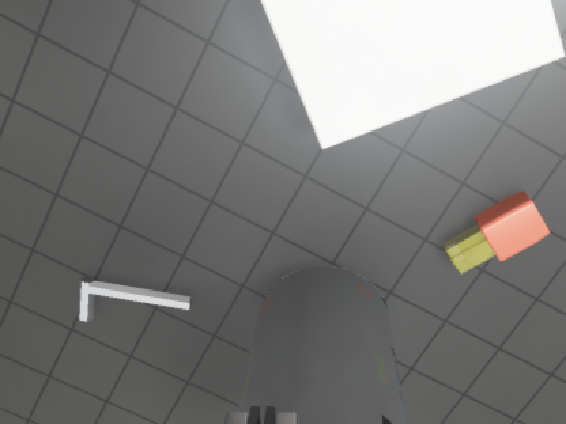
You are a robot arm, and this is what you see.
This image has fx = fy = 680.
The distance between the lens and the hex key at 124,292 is 27.0 centimeters.
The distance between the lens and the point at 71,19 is 24.0 centimeters.
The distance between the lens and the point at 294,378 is 19.4 centimeters.
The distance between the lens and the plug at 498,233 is 24.2 centimeters.
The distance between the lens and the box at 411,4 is 19.6 centimeters.
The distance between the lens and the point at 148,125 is 25.1 centimeters.
